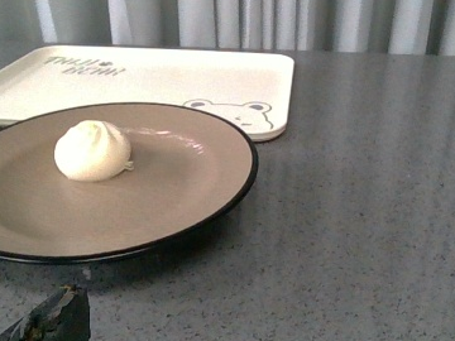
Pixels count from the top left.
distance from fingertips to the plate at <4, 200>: 31.1 cm
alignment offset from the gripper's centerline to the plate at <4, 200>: left 17.7 cm, down 11.7 cm
